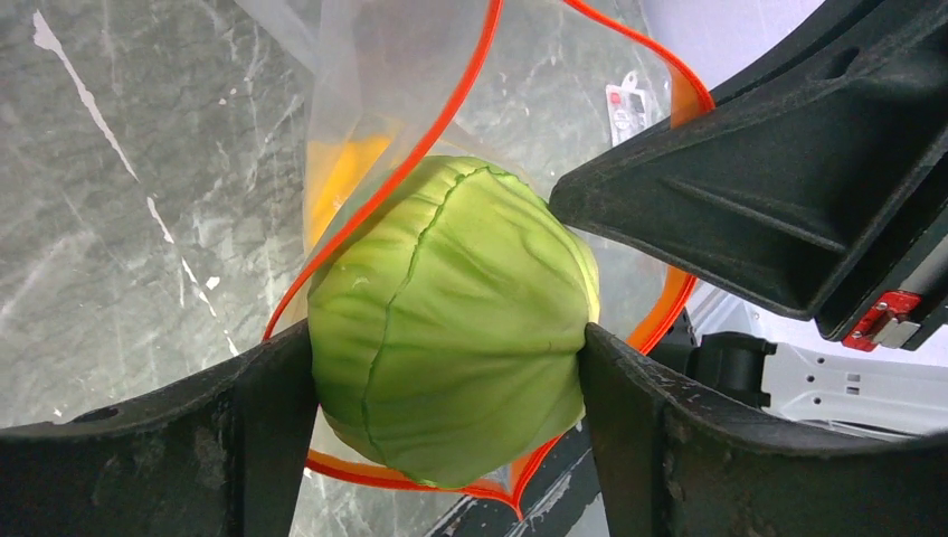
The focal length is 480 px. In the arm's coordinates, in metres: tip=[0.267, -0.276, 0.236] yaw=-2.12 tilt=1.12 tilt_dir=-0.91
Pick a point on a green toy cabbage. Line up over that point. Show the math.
Green toy cabbage: pixel (455, 293)
Where the gripper would land: (453, 328)
Gap right in the picture ≈ -0.021 m
Gap up in the picture ≈ 0.008 m
Picture right, in the arm's axes = (cos(yaw), sin(yaw)) = (cos(-2.12), sin(-2.12)) = (-0.522, -0.853)
Picture up, in the arm's axes = (-sin(yaw), cos(yaw)) = (0.853, -0.522)
Move = gap right × picture right + gap up × picture up = -0.021 × (-0.522, -0.853) + 0.008 × (0.853, -0.522) = (0.018, 0.014) m
Goal = tip + move = (0.267, -0.276) + (0.018, 0.014) = (0.285, -0.262) m
Length of the move = √(0.018² + 0.014²) = 0.023 m
Already lined up (within 0.02 m)? 0.023 ≥ 0.02, so no
